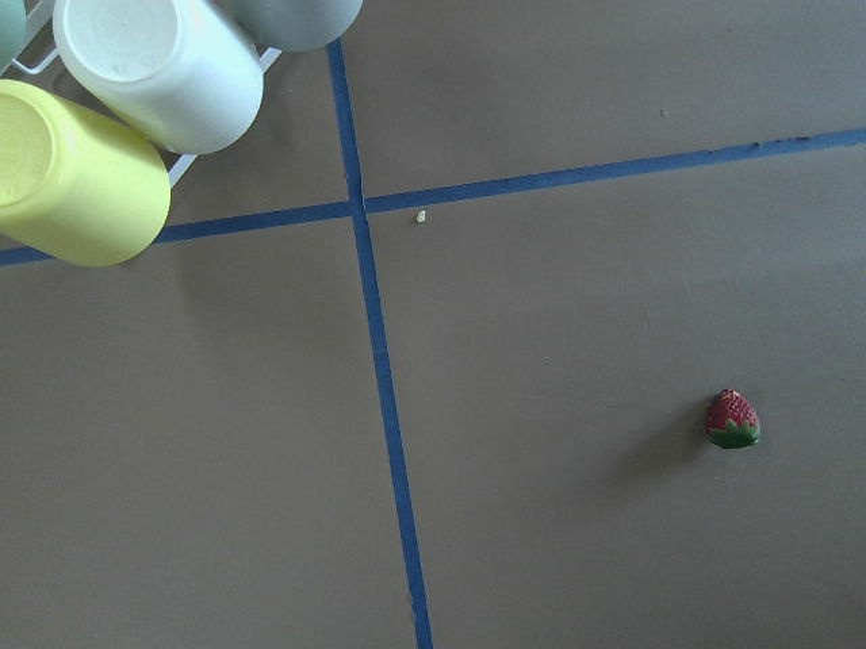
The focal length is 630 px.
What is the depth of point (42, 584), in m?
0.39
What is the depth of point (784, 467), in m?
0.41
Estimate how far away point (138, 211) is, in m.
0.29
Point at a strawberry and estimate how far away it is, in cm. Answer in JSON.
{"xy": [732, 425], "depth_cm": 38.0}
